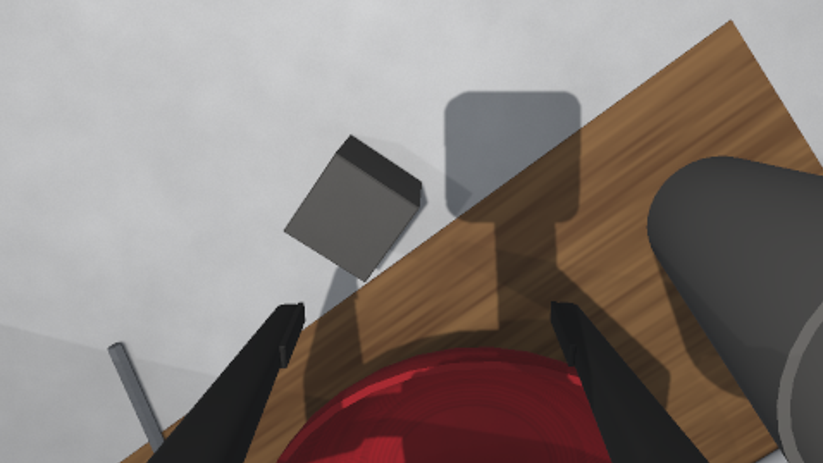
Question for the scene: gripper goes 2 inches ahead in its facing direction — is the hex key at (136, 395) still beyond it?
yep

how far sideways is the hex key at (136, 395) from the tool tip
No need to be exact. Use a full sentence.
The side offset from the fingertips to the hex key at (136, 395) works out to 5 inches left.

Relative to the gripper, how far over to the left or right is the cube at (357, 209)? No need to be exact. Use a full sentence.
Compared with the fingertips, the cube at (357, 209) sits off to the side by 1 inch left.

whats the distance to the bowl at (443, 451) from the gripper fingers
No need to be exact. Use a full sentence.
From the fingertips, the distance to the bowl at (443, 451) comes to 6 inches.

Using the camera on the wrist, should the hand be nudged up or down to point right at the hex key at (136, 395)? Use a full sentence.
Per the wrist feed, pointing the jaws at the hex key at (136, 395) needs a move down.

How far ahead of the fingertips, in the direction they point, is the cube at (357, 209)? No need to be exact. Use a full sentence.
Moving straight along its axis, the tool tip reaches the level of the cube at (357, 209) after 2 inches.

